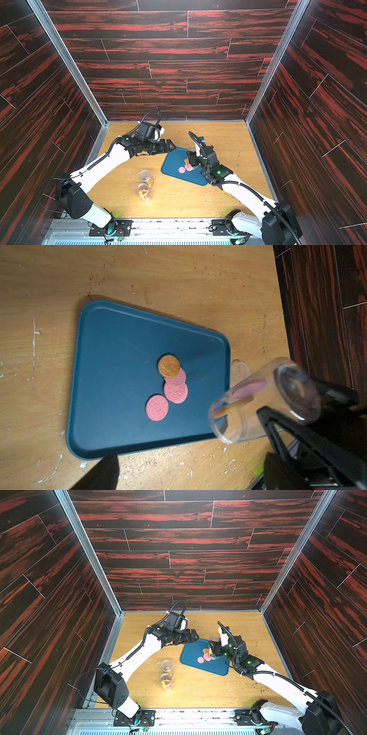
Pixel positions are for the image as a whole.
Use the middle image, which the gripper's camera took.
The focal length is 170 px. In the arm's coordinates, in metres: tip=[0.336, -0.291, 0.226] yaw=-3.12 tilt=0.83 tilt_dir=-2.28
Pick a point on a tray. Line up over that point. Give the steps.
Tray: at (110, 359)
Going straight down, the gripper lands at: (110, 414)
Offset right in the picture ≈ -0.004 m
Offset up in the picture ≈ 0.081 m
Picture right, in the arm's axes = (cos(yaw), sin(yaw)) = (cos(-3.12), sin(-3.12)) = (-1.000, -0.022)
Picture up, in the arm's axes = (-sin(yaw), cos(yaw)) = (0.022, -1.000)
Move = offset right × picture right + offset up × picture up = -0.004 × (-1.000, -0.022) + 0.081 × (0.022, -1.000) = (0.006, -0.081) m
Target = tip + move = (0.336, -0.291) + (0.006, -0.081) = (0.342, -0.372) m
Length of the move = √(0.006² + (-0.081)²) = 0.081 m
Lined up before the move (within 0.02 m)? 0.081 ≥ 0.02, so no
